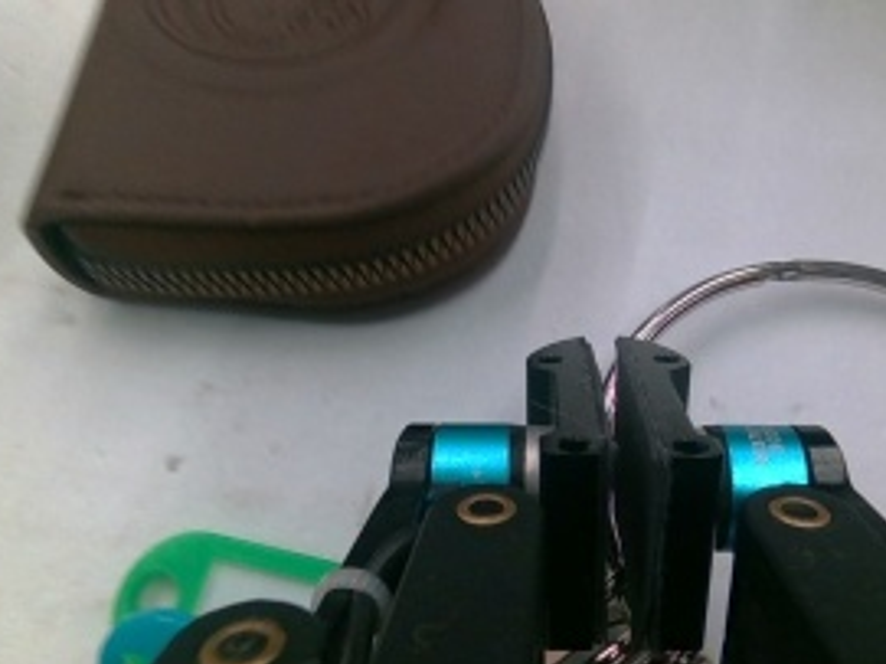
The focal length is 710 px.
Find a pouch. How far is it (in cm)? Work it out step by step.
Pixel: (292, 168)
Edges: (50, 155), (537, 155)
Apparent span = 537 - 50 = 487 px
Actual span: about 7.9 cm
Distance = focal length * actual span / apparent span = 710 * 7.9 / 487 = 11.5 cm
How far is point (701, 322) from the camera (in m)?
0.132
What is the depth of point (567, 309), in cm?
13.2
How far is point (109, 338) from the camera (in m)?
0.127
